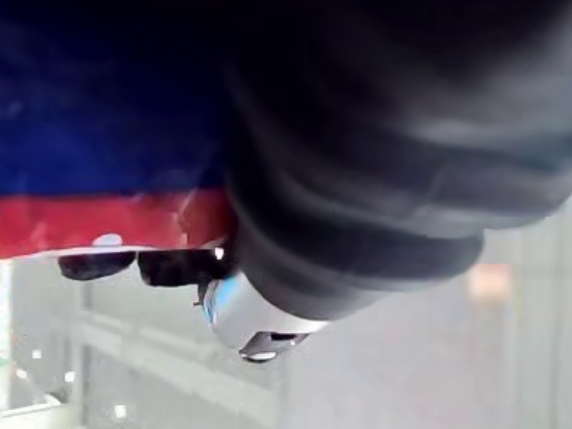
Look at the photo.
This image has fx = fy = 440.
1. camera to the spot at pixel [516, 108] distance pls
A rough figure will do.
~2 inches.
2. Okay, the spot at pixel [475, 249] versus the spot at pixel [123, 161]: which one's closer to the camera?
The spot at pixel [123, 161].
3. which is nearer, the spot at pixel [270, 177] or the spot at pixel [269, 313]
The spot at pixel [270, 177].
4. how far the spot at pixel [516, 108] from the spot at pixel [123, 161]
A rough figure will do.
~2 inches.
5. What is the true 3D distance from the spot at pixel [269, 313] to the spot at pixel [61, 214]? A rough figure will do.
~2 inches.
